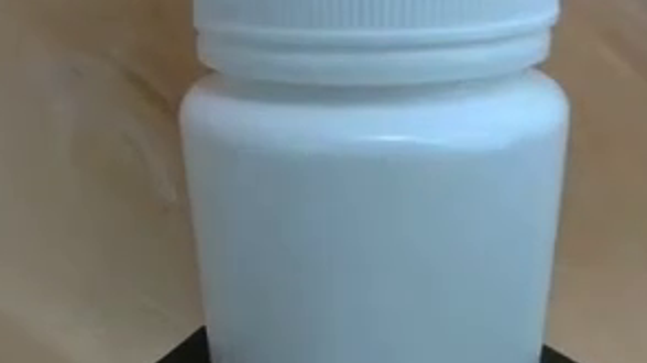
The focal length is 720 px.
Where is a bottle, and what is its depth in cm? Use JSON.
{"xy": [375, 122], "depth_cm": 6.1}
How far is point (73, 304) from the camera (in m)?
0.113
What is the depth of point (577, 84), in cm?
9.3
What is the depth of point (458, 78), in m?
0.061
